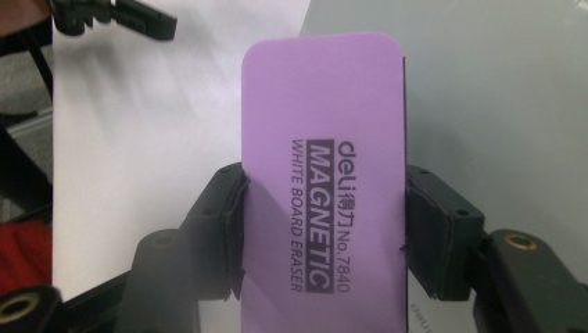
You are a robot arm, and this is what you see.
Which one is more distant from the lens: the surface at 419,67 or the purple rectangular magnetic whiteboard eraser at 322,160?
A) the surface at 419,67 B) the purple rectangular magnetic whiteboard eraser at 322,160
A)
Which one is more distant from the lens: the surface at 128,203 or the surface at 89,83?
A) the surface at 128,203 B) the surface at 89,83
B)
Which one is more distant from the lens: the surface at 440,149 or the surface at 434,247?
A) the surface at 440,149 B) the surface at 434,247
A)
What distance is the surface at 375,45 from the camera at?
A) 0.08 m B) 0.04 m
A)
